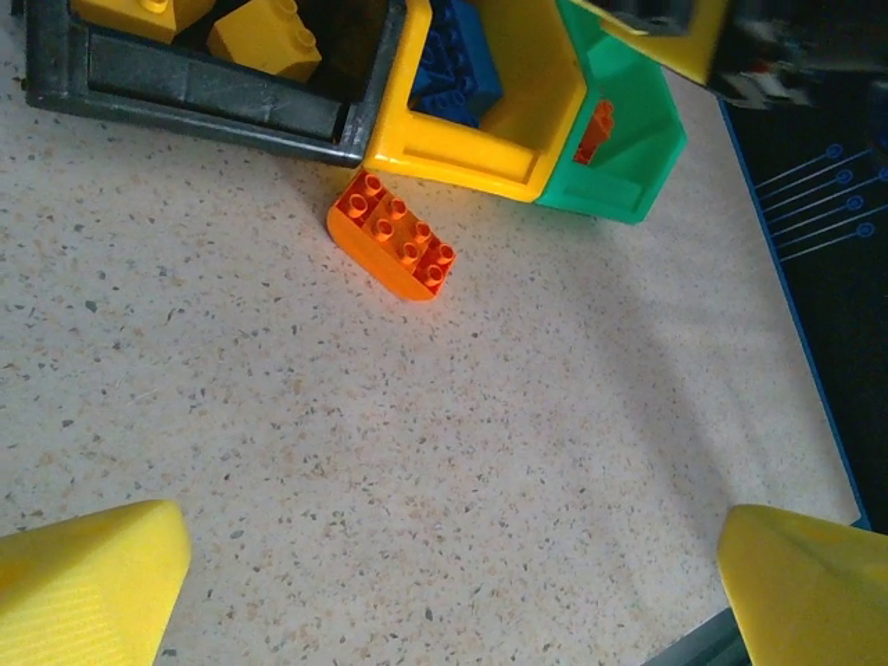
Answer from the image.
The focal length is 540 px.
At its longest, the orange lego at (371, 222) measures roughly 6 cm.
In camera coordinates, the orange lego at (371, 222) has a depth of 25 cm.
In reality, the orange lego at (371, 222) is 4 cm wide.
